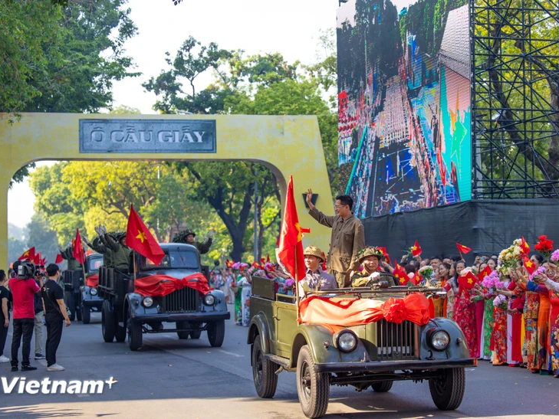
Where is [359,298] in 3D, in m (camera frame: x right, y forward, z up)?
(0.87, 9.65, -0.97)

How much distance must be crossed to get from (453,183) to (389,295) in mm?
15609

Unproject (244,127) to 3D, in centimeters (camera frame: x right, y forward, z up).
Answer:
(-135, 3385, 314)

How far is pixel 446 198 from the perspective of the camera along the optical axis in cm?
2537

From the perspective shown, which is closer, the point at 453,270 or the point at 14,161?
the point at 453,270

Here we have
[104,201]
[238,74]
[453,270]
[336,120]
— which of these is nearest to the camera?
[453,270]

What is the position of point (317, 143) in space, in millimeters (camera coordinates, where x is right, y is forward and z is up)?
(1479, 34834, 2596)

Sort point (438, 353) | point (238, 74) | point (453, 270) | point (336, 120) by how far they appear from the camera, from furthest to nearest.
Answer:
point (238, 74), point (336, 120), point (453, 270), point (438, 353)

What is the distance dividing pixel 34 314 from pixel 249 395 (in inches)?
223

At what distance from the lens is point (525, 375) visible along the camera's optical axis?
1312 cm

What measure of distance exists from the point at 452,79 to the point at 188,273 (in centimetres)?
1033

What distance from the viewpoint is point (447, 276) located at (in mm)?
16883

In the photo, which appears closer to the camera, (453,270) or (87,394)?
(87,394)

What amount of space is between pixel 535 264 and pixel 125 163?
187 feet

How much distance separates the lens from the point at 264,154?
3416 centimetres

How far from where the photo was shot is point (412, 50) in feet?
91.4

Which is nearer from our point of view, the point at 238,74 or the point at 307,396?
the point at 307,396

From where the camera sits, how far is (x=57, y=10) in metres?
26.2

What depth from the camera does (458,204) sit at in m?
24.0

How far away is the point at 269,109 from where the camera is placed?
48.1m

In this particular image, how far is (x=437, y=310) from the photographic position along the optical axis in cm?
1690

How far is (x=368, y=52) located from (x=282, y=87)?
1788 cm

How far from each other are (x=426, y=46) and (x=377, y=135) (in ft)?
14.8
